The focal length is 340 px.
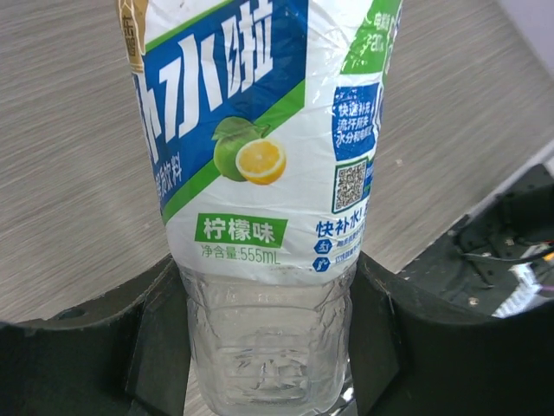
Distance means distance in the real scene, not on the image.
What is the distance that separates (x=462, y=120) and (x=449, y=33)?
14.0 cm

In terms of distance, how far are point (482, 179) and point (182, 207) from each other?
0.451 m

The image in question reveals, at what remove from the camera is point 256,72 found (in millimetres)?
69

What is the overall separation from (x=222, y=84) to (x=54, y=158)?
284 millimetres

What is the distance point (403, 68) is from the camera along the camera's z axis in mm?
438

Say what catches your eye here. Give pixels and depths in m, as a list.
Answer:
- blue-and-white-label bottle [260, 173]: 0.077 m

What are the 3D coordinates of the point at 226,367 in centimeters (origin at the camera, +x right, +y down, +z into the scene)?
(-1.7, 5.1, 10.9)

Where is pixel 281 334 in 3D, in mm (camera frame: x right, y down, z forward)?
(1, 37, 101)

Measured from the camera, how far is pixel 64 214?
11.04 inches

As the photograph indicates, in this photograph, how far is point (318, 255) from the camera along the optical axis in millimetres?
88

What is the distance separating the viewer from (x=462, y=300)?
37.4 centimetres

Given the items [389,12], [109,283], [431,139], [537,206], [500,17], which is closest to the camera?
[389,12]

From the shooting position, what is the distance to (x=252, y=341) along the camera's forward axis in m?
0.102

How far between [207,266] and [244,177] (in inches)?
1.14

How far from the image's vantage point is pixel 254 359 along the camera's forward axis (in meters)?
0.105

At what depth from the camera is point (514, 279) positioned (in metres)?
0.402

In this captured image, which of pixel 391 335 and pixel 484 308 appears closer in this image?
pixel 391 335

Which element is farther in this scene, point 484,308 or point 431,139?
point 431,139
